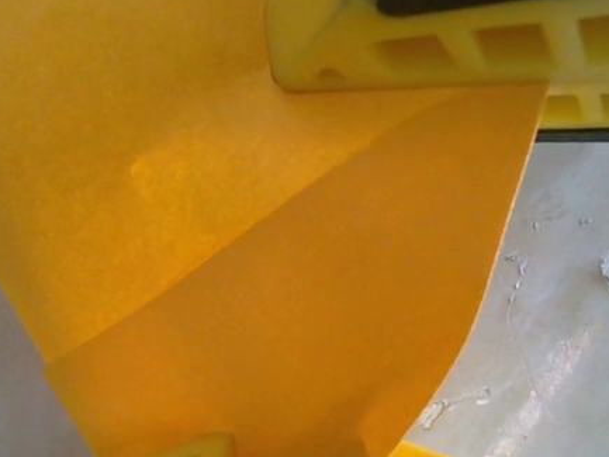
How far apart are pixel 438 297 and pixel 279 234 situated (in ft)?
0.112

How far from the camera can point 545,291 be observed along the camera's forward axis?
0.137 m

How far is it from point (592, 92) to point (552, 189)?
85mm

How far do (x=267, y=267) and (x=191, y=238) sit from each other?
2.0 cm

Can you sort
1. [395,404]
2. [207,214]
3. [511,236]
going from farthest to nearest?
[511,236]
[207,214]
[395,404]

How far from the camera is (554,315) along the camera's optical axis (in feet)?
0.445

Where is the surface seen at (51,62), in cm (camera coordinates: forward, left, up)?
(12.9, 5.9, 3.8)

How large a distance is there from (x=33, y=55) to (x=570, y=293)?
0.463 feet

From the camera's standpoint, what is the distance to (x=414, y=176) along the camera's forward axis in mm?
102

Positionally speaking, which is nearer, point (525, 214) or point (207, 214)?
point (207, 214)

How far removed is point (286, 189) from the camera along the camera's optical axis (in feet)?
0.380

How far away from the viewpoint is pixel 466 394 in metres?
0.129

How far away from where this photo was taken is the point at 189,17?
12.9cm

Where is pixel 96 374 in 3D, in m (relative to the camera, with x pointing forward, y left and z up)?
(0.115, 0.044, -0.031)

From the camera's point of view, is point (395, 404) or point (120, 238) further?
point (120, 238)

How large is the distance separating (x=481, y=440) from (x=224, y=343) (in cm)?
6.5

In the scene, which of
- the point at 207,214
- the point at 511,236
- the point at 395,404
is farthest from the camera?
the point at 511,236

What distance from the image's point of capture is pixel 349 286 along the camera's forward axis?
0.105 meters

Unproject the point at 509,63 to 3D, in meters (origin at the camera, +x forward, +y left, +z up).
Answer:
(0.063, -0.023, 0.018)

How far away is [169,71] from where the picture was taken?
0.127 m

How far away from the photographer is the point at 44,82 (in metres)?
0.128

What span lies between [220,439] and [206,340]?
0.089ft

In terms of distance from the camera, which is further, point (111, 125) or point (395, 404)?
point (111, 125)
